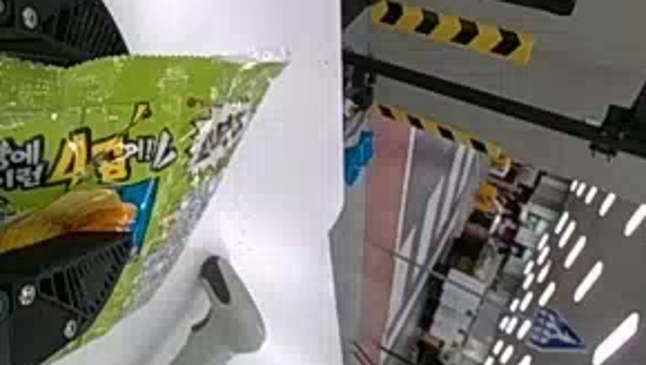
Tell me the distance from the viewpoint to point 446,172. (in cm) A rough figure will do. Depth: 669 centimetres.
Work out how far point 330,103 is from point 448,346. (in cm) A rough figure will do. Roughly 1185 centimetres in a straight line.
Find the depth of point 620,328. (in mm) Maybe 6415 millimetres.
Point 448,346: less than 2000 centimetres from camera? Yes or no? yes
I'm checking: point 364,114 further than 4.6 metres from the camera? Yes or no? no
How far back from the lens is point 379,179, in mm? 3844 millimetres.
